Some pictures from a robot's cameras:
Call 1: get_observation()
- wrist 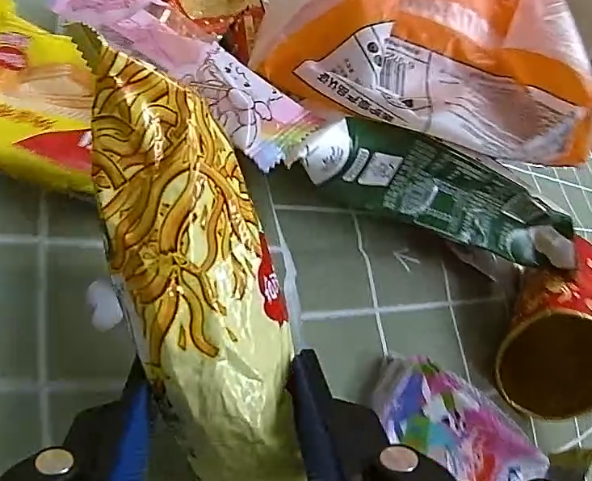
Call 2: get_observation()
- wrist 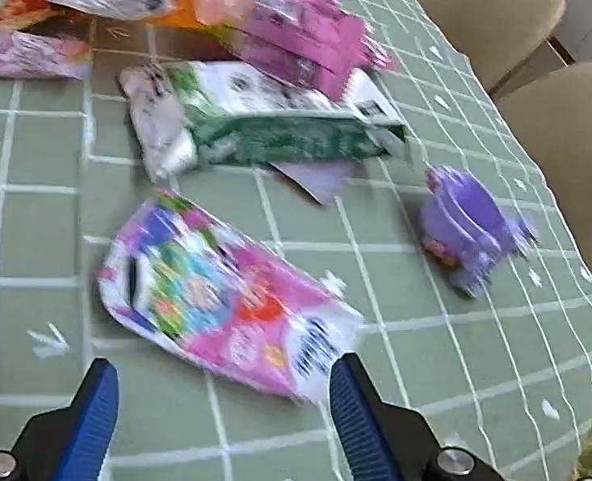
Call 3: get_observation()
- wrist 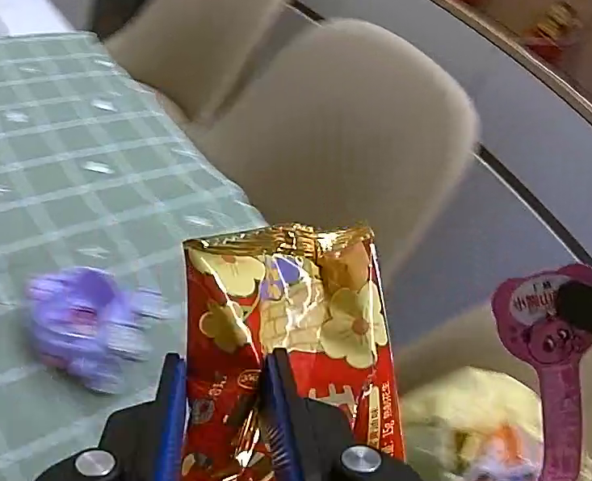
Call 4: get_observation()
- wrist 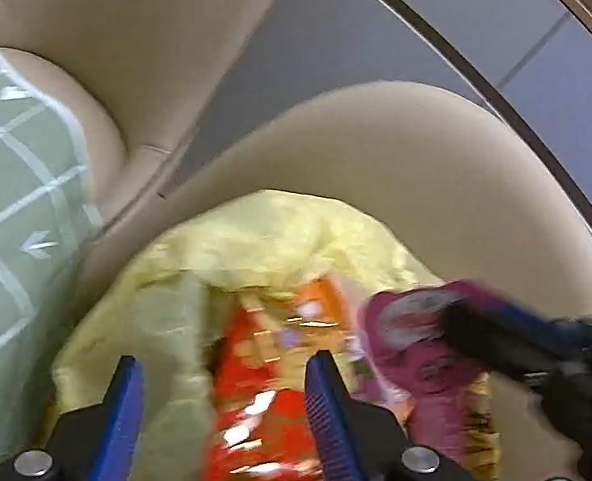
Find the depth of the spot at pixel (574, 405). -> It's about 0.122 m away.
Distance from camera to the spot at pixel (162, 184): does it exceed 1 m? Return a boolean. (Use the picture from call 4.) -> False
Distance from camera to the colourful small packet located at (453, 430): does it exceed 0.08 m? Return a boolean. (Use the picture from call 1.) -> True
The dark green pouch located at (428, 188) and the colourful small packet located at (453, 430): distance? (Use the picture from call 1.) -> The distance is about 0.099 m.
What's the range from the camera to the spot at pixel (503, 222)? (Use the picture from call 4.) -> That's 0.301 m.
